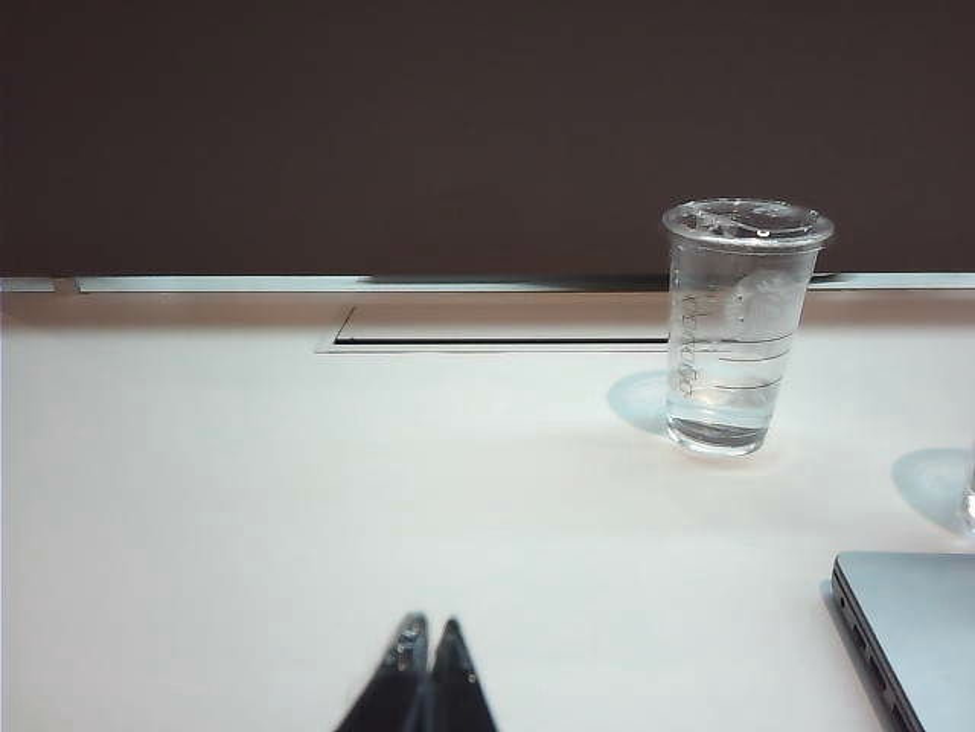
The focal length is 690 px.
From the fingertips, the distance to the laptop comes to 28.5cm.
